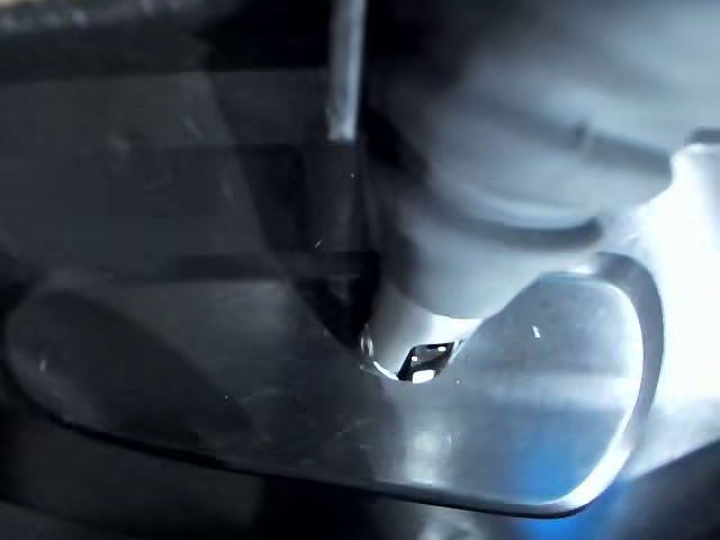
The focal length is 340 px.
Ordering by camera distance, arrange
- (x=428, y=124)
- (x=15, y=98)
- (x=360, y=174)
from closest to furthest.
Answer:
(x=428, y=124)
(x=360, y=174)
(x=15, y=98)

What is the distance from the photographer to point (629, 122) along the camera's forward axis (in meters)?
0.07

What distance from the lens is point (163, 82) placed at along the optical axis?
13.4cm

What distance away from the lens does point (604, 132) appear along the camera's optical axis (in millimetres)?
64

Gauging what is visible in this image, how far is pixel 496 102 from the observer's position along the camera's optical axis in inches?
2.81

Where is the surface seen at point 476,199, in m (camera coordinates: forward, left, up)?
(0.047, -0.015, 0.011)

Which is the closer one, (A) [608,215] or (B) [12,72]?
(A) [608,215]

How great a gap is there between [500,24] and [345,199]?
44mm

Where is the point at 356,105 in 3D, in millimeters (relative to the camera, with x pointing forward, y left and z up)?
(66, 3, 34)

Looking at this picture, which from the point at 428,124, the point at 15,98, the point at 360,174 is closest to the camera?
the point at 428,124

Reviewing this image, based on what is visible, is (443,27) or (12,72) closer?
(443,27)

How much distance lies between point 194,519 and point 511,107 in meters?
0.14

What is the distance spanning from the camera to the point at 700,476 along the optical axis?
0.493 feet

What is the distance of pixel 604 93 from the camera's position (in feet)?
0.22

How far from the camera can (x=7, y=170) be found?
0.09 m

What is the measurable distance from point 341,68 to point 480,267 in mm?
45

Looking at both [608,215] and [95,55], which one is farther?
[95,55]

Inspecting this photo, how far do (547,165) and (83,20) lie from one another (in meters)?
0.10

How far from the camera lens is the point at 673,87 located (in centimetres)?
6.1

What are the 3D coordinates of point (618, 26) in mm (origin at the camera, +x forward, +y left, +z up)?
(51, -38, 38)

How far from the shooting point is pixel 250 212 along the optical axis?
0.348ft

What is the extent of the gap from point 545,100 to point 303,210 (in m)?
0.06

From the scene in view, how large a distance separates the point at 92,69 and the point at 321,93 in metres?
0.13
